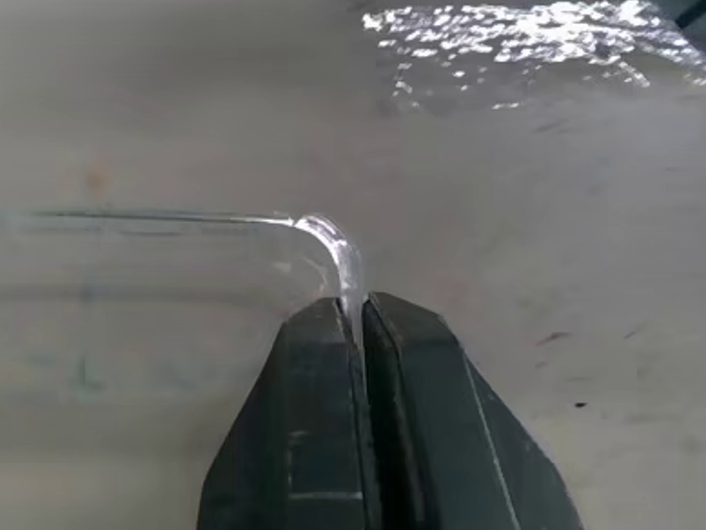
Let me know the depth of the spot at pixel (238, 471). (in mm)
About 65 millimetres.

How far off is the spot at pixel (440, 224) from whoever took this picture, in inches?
About 5.5 inches.

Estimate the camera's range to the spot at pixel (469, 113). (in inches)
About 6.6 inches.

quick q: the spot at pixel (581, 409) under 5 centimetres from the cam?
No.

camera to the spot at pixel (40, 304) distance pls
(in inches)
About 4.6 inches.

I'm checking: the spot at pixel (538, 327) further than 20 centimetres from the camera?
No.

